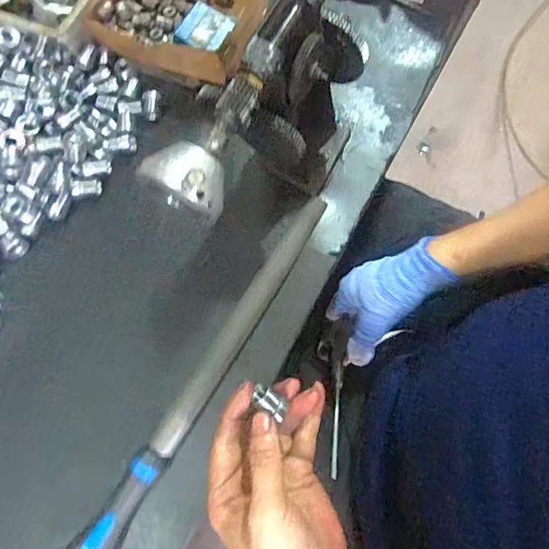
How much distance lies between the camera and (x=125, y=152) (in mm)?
459

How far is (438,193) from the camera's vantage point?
1.057m

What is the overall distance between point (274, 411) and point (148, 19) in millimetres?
429

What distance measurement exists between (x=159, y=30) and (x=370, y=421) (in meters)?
0.474

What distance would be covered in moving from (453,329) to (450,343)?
1.3cm

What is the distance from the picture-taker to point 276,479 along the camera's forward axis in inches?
11.48

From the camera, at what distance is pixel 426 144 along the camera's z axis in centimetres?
108.0

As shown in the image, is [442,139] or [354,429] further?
[442,139]

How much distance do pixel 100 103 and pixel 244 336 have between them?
0.283m

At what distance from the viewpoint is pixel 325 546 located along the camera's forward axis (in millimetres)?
296

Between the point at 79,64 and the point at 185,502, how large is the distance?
43.4 centimetres

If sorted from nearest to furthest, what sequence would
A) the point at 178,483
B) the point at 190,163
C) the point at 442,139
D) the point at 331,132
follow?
the point at 190,163
the point at 178,483
the point at 331,132
the point at 442,139

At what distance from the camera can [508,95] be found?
108.7cm

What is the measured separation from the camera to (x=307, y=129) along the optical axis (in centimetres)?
44.5

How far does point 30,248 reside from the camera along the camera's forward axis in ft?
1.457

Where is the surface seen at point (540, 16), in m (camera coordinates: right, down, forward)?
(0.721, -0.697, 1.118)

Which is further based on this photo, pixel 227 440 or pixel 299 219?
pixel 299 219

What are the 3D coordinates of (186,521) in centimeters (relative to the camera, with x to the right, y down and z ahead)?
(-6.7, 18.9, 39.3)

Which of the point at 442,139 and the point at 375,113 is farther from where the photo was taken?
the point at 442,139

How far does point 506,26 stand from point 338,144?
1067mm

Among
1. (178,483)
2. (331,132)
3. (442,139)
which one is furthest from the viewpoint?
(442,139)

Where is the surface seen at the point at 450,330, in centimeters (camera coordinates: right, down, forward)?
(17.0, 5.2, 44.2)

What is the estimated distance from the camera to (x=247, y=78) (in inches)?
11.05
